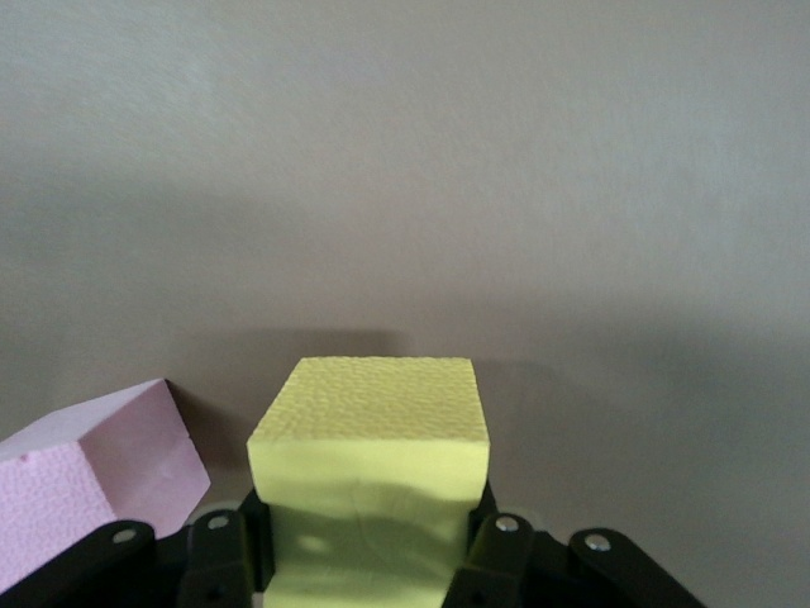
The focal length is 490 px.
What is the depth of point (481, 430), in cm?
12.5
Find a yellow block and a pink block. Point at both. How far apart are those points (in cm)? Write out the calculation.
Yellow block: at (370, 446), depth ≈ 11.9 cm
Pink block: at (114, 456), depth ≈ 18.4 cm
Gap across the image ≈ 10.5 cm
Depth gap = 18.4 - 11.9 = 6.5 cm
Straight-line distance = √(gap across the image² + depth gap²) = √(10.5² + 6.5²) = 12.3 cm
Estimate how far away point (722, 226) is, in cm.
21.6
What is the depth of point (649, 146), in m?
0.21
